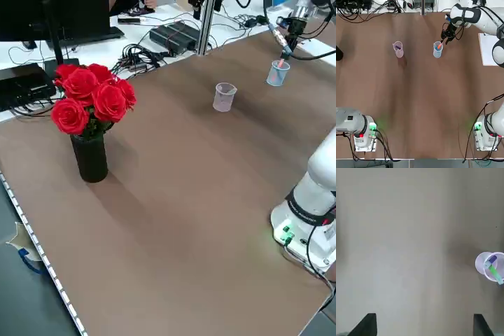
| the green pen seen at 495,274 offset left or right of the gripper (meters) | 0.187 to the right |
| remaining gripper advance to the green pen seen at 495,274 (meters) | 0.344 |
